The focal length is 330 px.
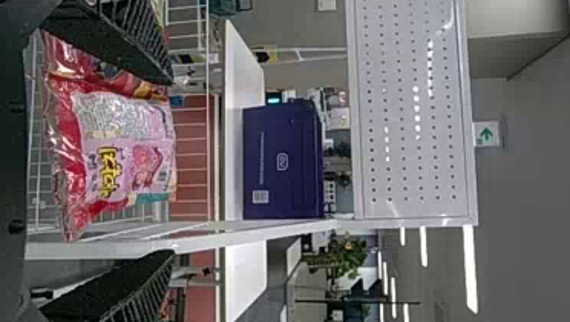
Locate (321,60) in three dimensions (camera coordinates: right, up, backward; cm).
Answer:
(26.4, 72.4, -239.7)

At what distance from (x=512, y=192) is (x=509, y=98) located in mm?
799

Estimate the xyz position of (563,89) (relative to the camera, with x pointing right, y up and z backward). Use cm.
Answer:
(181.4, 46.6, -204.7)

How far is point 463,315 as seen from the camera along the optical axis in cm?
373.1

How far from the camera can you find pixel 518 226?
8.514 feet

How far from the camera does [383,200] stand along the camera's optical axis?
1.716ft

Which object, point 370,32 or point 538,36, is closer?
point 370,32

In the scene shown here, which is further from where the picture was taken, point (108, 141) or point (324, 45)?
point (324, 45)

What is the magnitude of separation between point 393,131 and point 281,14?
83.03 inches

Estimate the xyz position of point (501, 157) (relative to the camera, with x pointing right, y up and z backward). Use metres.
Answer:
(1.940, 0.035, -2.842)

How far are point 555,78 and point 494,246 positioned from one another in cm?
162.2

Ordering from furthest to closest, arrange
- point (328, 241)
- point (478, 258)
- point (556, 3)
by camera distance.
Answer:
point (328, 241)
point (478, 258)
point (556, 3)

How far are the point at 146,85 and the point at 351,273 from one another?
7.068 metres

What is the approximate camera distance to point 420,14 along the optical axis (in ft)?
1.768

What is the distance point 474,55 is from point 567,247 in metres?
1.433

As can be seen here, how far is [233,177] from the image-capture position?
136.7 centimetres

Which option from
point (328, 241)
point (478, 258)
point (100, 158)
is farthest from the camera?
point (328, 241)

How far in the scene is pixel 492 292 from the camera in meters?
3.022

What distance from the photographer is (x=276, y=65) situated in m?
2.472

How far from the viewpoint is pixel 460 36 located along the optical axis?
1.723ft

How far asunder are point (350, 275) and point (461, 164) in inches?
273.61

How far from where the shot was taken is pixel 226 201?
4.252 feet
